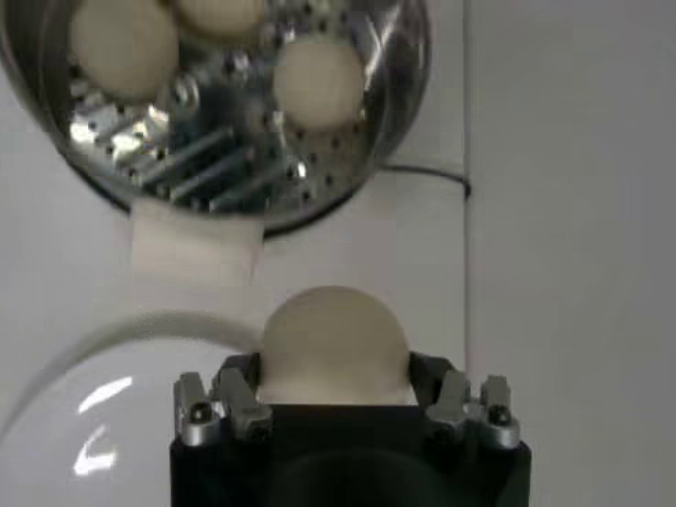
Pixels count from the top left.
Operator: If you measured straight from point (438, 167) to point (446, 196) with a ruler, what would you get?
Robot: 3.8 cm or so.
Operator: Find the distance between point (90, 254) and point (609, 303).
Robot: Around 62.9 cm, point to point.
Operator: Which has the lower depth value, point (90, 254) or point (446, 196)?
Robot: Point (90, 254) is closer.
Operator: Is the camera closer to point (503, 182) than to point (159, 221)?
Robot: no
